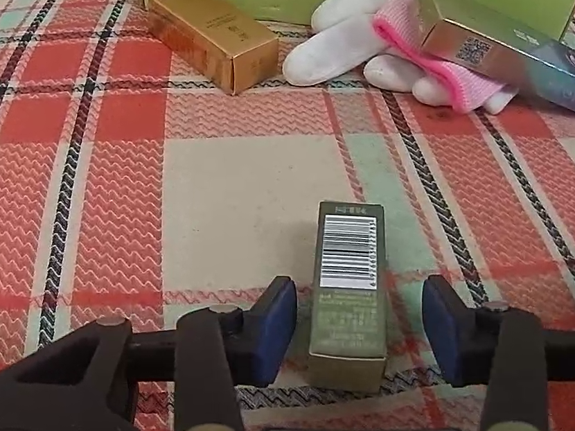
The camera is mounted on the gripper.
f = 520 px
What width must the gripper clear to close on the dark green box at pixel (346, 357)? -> 22 millimetres
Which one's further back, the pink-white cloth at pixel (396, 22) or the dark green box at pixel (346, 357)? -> The pink-white cloth
